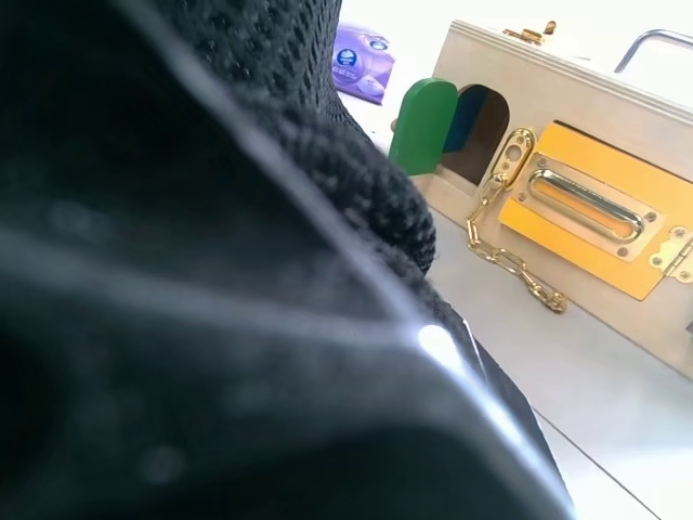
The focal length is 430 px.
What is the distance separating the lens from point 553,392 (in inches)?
8.30

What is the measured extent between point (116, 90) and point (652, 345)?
0.995 feet

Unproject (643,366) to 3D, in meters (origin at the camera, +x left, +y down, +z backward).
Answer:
(-0.175, 0.063, -0.246)

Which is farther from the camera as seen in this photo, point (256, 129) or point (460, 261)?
point (460, 261)

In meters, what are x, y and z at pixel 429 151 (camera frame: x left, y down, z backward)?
(-0.062, -0.078, -0.310)

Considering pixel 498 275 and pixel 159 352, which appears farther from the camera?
pixel 498 275

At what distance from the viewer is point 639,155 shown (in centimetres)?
23.7

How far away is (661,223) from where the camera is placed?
23.5 centimetres

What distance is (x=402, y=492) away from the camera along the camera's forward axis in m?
0.05

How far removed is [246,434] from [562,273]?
0.27 metres

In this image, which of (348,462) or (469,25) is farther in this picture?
(469,25)

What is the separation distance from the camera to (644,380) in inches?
9.29

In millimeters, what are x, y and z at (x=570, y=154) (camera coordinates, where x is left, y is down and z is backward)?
(-136, -63, -255)

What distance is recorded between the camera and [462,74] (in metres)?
0.29

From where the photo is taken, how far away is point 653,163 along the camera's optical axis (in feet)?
0.77

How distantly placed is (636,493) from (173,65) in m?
0.23

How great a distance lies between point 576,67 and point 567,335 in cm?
15.8

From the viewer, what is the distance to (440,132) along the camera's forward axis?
1.002ft

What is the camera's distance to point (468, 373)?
0.06 m

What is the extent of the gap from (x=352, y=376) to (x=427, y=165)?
280 mm

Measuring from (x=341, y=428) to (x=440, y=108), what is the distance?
0.918ft
